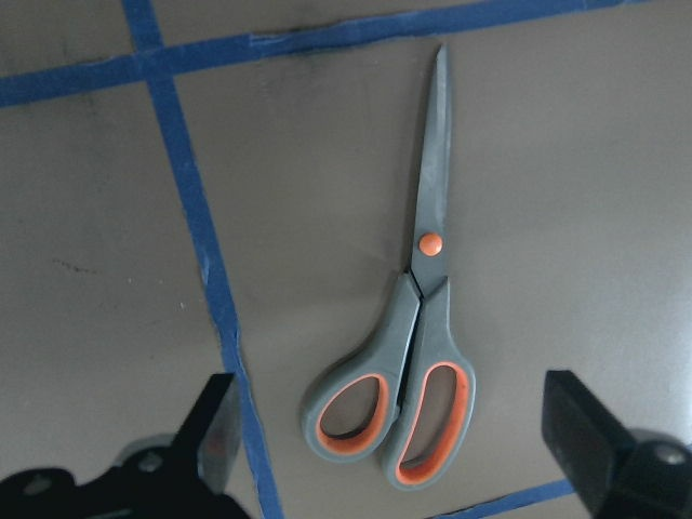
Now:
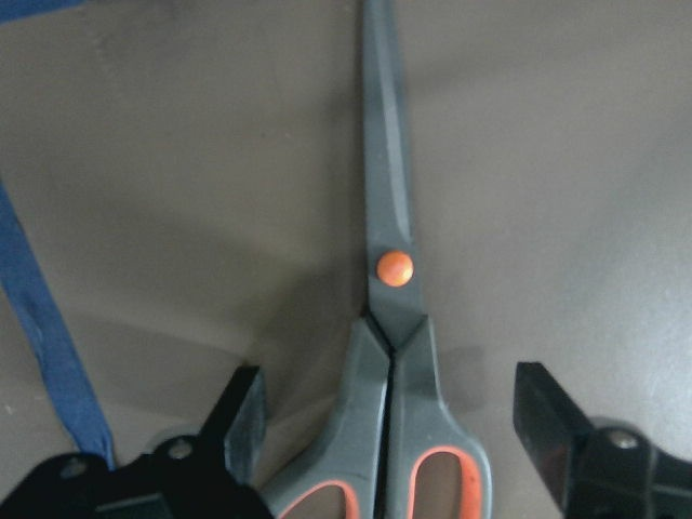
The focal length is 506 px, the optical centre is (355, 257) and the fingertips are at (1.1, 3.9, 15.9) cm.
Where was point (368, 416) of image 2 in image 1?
[401, 336]
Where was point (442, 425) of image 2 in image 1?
[448, 348]
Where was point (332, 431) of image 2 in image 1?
[376, 343]
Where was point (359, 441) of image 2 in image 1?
[393, 351]
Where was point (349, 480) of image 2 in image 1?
[384, 375]
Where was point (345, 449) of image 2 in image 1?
[383, 355]
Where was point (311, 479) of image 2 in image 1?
[360, 371]
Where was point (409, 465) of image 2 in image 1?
[424, 371]
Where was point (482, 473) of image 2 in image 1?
[470, 383]
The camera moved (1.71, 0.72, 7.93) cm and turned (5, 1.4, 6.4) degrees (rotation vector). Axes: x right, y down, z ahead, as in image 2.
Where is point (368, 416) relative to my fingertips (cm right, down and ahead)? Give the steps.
Same point in image 1: (401, 336)
Lens distortion: small
Corrected for the turn = (401, 336) rotated by (-5, -1.4, -6.4) degrees = (400, 377)
Parallax in y = 377 - 416 = -39 px
Pixels from centre = 377 - 257 = 120 px
Depth = (focal length * move down - pixels from centre * move ahead) / parallax = (506 * 0.72 - 120 * 7.93) / (-39) = (364.32 - 951.6) / (-39) = -587.28 / (-39) = 15.1 cm
Right of the camera = (x - centre x) * depth / focal length = (368 - 355) * 15.1 / 506 = 0.4 cm
Down from the camera = (y - centre y) * depth / focal length = (416 - 257) * 15.1 / 506 = 4.7 cm
Offset = (right, down, depth) - fingertips = (0.4, 4.7, 15.1) - (1.1, 3.9, 15.9) = (-0.7, 0.8, -0.8) cm
If I closed now, would that point be between the fingertips? yes
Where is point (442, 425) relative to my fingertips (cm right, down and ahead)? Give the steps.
Same point in image 1: (448, 348)
Lens distortion: small
Corrected for the turn = (448, 348) rotated by (-5, -1.4, -6.4) degrees = (449, 383)
Parallax in y = 383 - 425 = -42 px
Pixels from centre = 383 - 257 = 126 px
Depth = (focal length * move down - pixels from centre * move ahead) / parallax = (506 * 0.72 - 126 * 7.93) / (-42) = (364.32 - 999.18) / (-42) = -634.86 / (-42) = 15.1 cm
Right of the camera = (x - centre x) * depth / focal length = (442 - 355) * 15.1 / 506 = 2.6 cm
Down from the camera = (y - centre y) * depth / focal length = (425 - 257) * 15.1 / 506 = 5.0 cm
Offset = (right, down, depth) - fingertips = (2.6, 5.0, 15.1) - (1.1, 3.9, 15.9) = (1.5, 1.1, -0.8) cm
If I closed now, would that point be between the fingertips? yes
